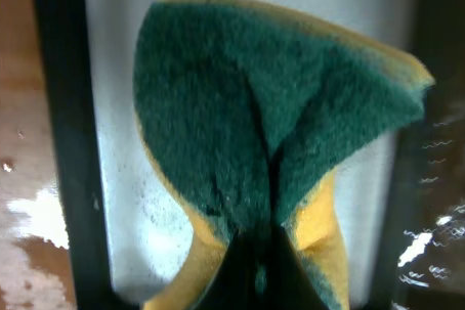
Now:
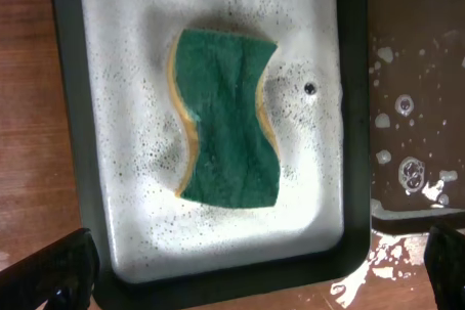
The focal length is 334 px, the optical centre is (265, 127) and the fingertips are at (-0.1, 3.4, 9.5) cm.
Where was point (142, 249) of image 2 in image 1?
[142, 278]
